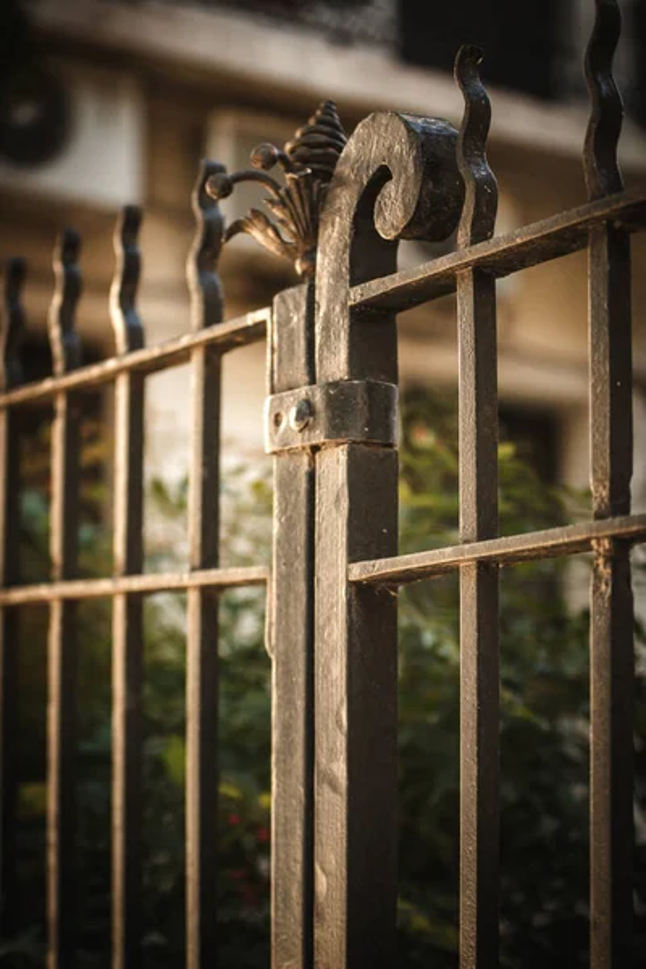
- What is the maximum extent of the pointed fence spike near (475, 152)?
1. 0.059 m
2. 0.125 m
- 2
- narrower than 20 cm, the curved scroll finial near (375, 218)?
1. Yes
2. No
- 1
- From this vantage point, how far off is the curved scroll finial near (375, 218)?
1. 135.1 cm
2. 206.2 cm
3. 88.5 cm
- 1
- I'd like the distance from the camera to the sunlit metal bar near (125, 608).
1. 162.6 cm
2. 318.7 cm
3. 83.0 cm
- 1
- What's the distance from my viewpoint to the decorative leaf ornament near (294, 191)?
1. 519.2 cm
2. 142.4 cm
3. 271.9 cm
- 2
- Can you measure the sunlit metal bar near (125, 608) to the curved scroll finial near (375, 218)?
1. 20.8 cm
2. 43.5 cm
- 2
